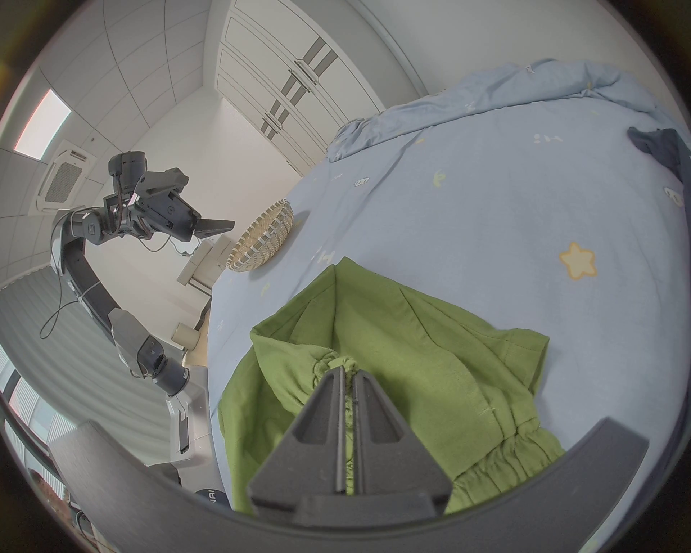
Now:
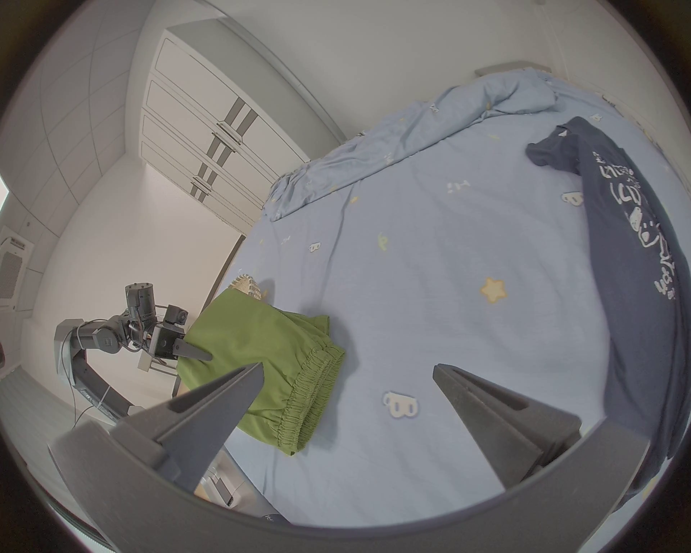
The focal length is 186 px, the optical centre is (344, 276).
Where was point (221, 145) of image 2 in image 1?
[297, 83]
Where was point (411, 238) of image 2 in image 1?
[476, 177]
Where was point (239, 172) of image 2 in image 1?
[311, 113]
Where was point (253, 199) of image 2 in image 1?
[321, 144]
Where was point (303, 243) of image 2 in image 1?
[352, 179]
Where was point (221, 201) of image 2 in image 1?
[289, 141]
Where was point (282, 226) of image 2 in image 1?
[338, 165]
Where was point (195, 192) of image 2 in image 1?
[265, 128]
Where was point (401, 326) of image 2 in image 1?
[429, 274]
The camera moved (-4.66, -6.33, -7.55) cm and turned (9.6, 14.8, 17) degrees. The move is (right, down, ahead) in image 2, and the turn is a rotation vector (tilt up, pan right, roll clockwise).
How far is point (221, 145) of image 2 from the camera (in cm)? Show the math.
Match in image 1: (297, 83)
Lens distortion: too large to triangulate
Estimated depth ≈ 109.8 cm
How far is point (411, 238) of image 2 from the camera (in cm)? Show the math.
Match in image 1: (476, 177)
Lens distortion: too large to triangulate
Estimated depth ≈ 34.2 cm
